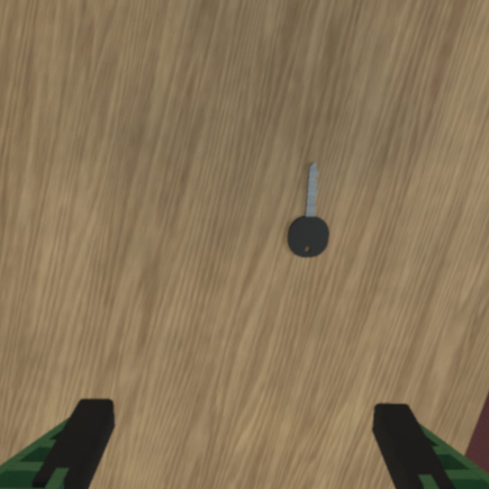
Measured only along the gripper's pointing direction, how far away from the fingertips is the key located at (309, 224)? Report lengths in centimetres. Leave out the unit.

18.6

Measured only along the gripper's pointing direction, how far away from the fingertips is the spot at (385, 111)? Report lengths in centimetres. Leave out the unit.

19.9

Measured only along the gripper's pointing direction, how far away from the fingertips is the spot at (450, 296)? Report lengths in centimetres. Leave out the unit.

21.1

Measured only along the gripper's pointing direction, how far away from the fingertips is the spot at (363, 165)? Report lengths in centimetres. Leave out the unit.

19.7

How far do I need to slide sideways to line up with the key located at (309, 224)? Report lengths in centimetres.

right: 4.0

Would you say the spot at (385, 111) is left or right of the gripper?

right

